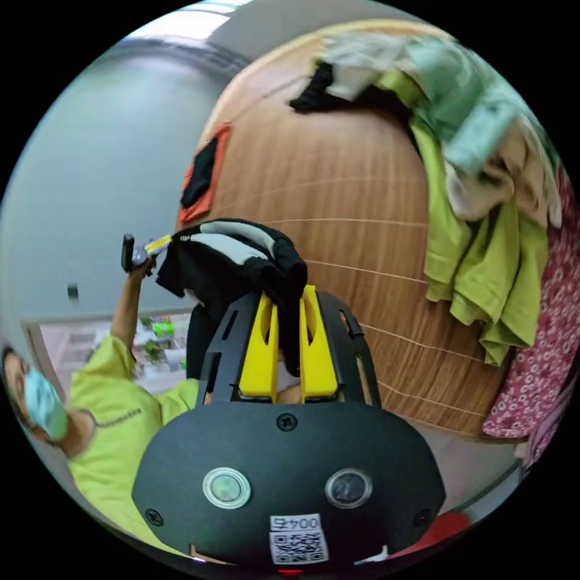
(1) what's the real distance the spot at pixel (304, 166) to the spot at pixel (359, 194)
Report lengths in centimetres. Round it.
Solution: 14
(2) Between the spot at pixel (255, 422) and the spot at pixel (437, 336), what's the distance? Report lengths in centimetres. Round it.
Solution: 22
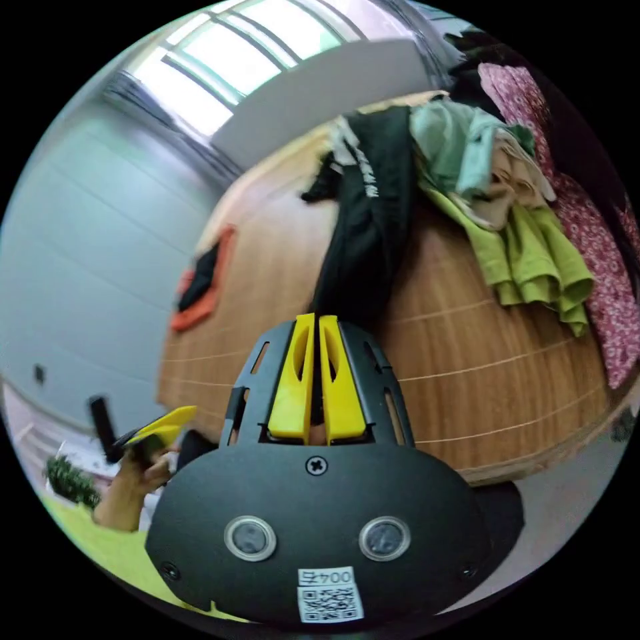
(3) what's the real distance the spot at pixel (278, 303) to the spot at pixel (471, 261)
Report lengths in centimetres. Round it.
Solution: 34
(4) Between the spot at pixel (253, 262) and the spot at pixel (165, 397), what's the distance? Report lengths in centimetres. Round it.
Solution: 64
